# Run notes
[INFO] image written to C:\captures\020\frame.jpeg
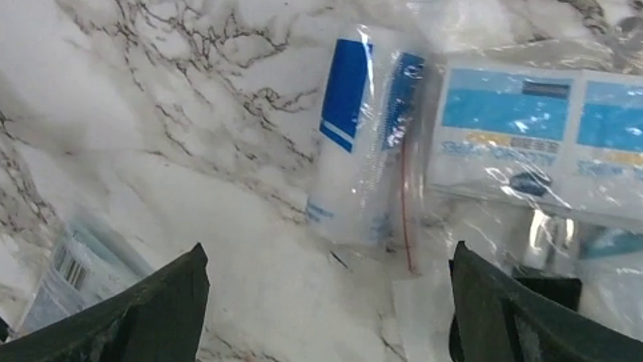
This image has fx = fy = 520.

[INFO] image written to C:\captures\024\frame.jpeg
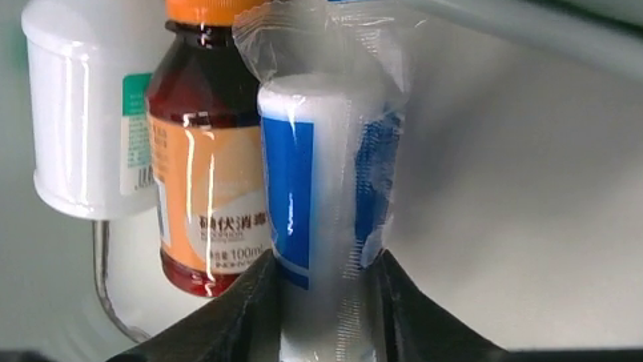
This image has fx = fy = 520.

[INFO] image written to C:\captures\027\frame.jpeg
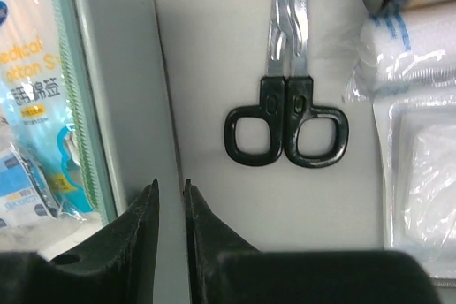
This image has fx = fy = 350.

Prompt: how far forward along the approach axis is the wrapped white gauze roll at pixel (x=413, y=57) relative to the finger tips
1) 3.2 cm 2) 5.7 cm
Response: 1

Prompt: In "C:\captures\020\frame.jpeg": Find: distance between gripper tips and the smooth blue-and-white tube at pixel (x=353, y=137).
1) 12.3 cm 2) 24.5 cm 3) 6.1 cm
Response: 3

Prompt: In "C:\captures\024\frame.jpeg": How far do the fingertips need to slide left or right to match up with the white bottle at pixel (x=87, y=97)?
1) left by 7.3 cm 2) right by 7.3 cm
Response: 1

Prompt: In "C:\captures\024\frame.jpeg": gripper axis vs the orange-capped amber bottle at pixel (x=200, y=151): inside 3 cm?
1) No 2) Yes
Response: 1

